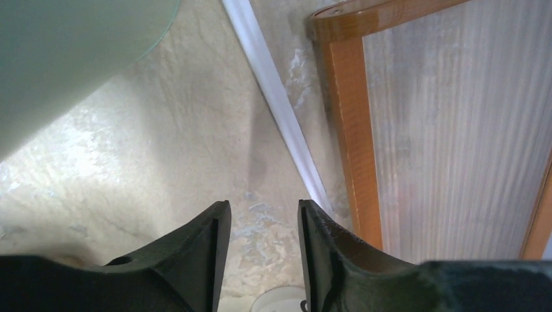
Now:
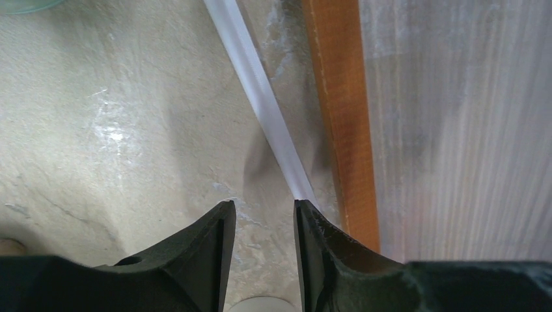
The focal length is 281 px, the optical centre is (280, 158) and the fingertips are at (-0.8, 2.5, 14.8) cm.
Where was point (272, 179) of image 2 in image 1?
[293, 185]
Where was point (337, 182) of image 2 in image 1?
[349, 184]
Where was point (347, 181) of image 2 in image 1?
[357, 182]
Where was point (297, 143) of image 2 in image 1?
[314, 154]
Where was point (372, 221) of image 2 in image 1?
[376, 212]
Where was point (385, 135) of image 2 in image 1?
[381, 143]
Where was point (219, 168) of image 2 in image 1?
[250, 180]
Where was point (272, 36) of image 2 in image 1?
[295, 75]
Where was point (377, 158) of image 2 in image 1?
[378, 161]
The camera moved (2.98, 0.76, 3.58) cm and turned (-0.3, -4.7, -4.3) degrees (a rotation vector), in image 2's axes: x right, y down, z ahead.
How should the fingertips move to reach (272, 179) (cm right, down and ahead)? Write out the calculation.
Same point in image 1: (293, 185)
Lens distortion: small
Without the rotation = (293, 185) rotated by (0.3, 4.7, 4.3) degrees = (314, 185)
Shift in x = 314 − 272 = 42 px
Pixels from centre = 314 − 280 = 34 px
Depth = (focal length × move right − pixels from centre × move ahead) ÷ shift = (281 × 2.98 − 34 × 3.58) ÷ 42 = (837.38 − 121.72) ÷ 42 = 715.66 ÷ 42 = 17.0 cm
Right of the camera = (x − centre x) × depth ÷ focal length = (272 − 280) × 17.0 ÷ 281 = -0.5 cm
Down from the camera = (y − centre y) × depth ÷ focal length = (179 − 158) × 17.0 ÷ 281 = 1.3 cm
Offset = (right, down, depth) − fingertips = (-0.5, 1.3, 17.0) − (-0.8, 2.5, 14.8) = (0.3, -1.2, 2.2) cm
Would the fingertips close on that exact spot? no
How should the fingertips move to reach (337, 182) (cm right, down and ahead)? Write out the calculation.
Same point in image 1: (349, 184)
Lens distortion: small
Without the rotation = (349, 184) rotated by (0.3, 4.7, 4.3) degrees = (372, 189)
Shift in x = 372 − 337 = 35 px
Pixels from centre = 372 − 280 = 92 px
Depth = (focal length × move right − pixels from centre × move ahead) ÷ shift = (281 × 2.98 − 92 × 3.58) ÷ 35 = (837.38 − 329.36) ÷ 35 = 508.02 ÷ 35 = 14.5 cm
Right of the camera = (x − centre x) × depth ÷ focal length = (337 − 280) × 14.5 ÷ 281 = 2.9 cm
Down from the camera = (y − centre y) × depth ÷ focal length = (182 − 158) × 14.5 ÷ 281 = 1.2 cm
Offset = (right, down, depth) − fingertips = (2.9, 1.2, 14.5) − (-0.8, 2.5, 14.8) = (3.7, -1.3, -0.3) cm
Would the fingertips close on that exact spot? maybe
